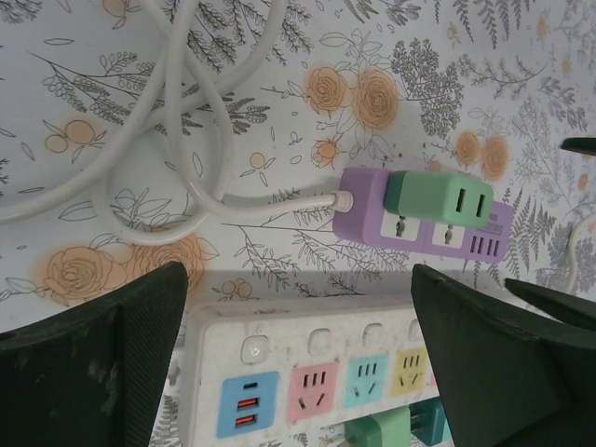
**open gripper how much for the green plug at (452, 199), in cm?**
2.6 centimetres.

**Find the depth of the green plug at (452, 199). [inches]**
7.4 inches.

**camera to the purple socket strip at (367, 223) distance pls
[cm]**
22.1 centimetres.

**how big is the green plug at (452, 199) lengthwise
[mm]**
58 millimetres.

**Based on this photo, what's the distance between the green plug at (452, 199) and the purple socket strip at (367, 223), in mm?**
52 millimetres.

